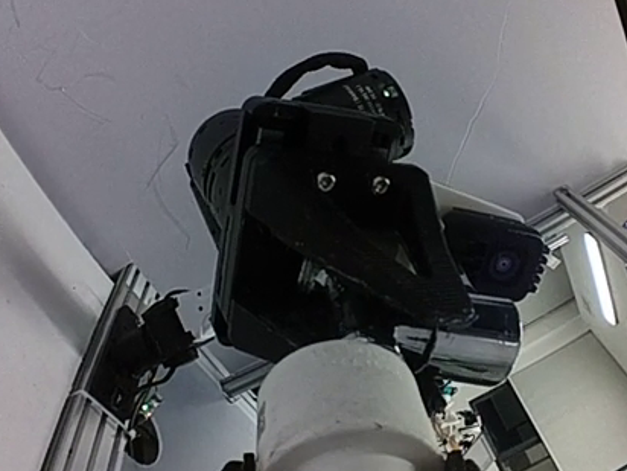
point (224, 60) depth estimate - 0.714 m
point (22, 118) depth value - 0.716 m
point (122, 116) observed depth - 0.735 m
